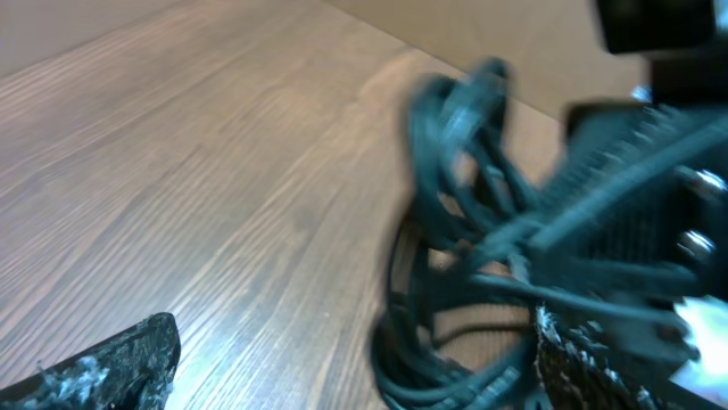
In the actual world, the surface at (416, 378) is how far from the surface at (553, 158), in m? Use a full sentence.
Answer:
A straight line from the surface at (416, 378) to the surface at (553, 158) would be 0.673 metres long.
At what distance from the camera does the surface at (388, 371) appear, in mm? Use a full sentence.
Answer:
The distance between the lens and the surface at (388, 371) is 126 millimetres.
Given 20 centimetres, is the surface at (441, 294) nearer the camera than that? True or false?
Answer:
True.
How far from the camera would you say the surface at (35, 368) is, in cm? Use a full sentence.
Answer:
Seen from the camera, the surface at (35, 368) lies at a depth of 31.0 centimetres.
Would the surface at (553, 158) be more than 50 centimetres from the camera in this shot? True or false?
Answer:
True.
